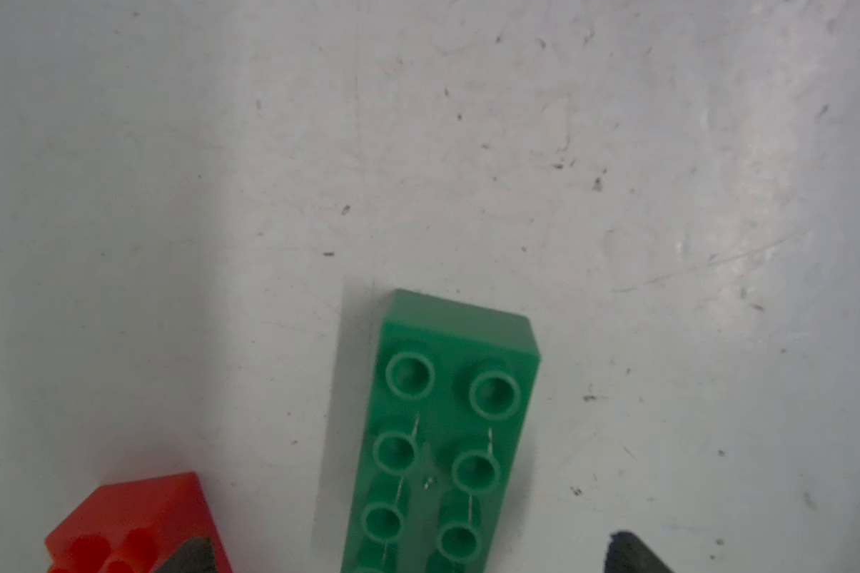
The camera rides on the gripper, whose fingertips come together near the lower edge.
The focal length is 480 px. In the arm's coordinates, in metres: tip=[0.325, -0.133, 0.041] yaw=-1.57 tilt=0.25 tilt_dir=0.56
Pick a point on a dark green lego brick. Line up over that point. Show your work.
Dark green lego brick: pixel (457, 358)
Going straight down, the gripper lands at: (399, 550)
Offset right in the picture: about 0.011 m
Offset up in the picture: about 0.038 m
Picture right, in the arm's axes = (cos(yaw), sin(yaw)) = (cos(-1.57), sin(-1.57)) = (0.001, -1.000)
Picture up, in the arm's axes = (-sin(yaw), cos(yaw)) = (1.000, 0.001)
Move = offset right * picture right + offset up * picture up = 0.011 * (0.001, -1.000) + 0.038 * (1.000, 0.001) = (0.038, -0.011) m
New position = tip + move = (0.325, -0.133) + (0.038, -0.011) = (0.363, -0.144) m
Distance to move = sqrt(0.038^2 + (-0.011)^2) = 0.040 m
Lined up to begin with (within 0.02 m)? 0.040 >= 0.02, so no
